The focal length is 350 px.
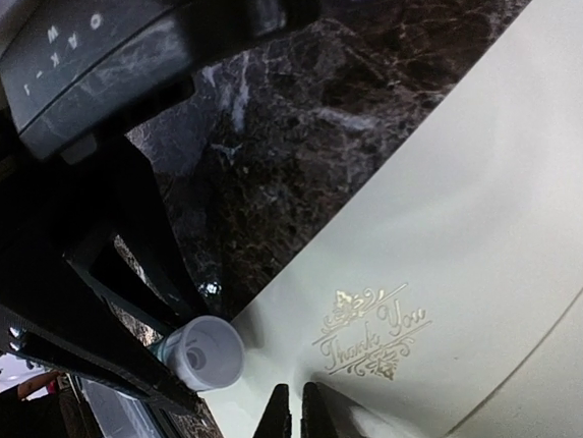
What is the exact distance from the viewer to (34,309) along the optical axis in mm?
64

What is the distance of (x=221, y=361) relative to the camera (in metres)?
0.103

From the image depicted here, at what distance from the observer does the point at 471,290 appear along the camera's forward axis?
0.060 m

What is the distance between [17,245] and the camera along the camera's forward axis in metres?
0.064

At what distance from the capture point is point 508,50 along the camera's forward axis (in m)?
0.050

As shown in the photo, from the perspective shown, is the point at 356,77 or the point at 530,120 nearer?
the point at 530,120

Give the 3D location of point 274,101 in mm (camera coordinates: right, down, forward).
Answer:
(-5, -33, 94)

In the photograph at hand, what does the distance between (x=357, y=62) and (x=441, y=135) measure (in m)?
0.027

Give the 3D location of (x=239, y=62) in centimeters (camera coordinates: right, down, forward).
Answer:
(-1.7, -5.0, 10.4)

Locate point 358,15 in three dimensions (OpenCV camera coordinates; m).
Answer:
(0.016, -0.048, 0.071)

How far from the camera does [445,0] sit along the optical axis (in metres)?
0.056

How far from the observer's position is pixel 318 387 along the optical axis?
0.089 m

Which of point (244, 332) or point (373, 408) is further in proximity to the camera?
point (244, 332)

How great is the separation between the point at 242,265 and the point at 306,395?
4.8cm

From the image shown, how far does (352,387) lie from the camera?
0.083 m

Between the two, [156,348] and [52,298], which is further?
[156,348]

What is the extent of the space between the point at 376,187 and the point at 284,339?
2.14 inches

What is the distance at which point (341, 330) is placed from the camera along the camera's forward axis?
0.085m

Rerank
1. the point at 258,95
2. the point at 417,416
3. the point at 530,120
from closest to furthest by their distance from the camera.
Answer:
the point at 530,120 < the point at 417,416 < the point at 258,95

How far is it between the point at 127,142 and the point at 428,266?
9.6 centimetres

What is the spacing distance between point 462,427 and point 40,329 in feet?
0.328

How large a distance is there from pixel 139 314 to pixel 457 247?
11.4 cm

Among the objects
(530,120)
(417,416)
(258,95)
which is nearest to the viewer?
(530,120)
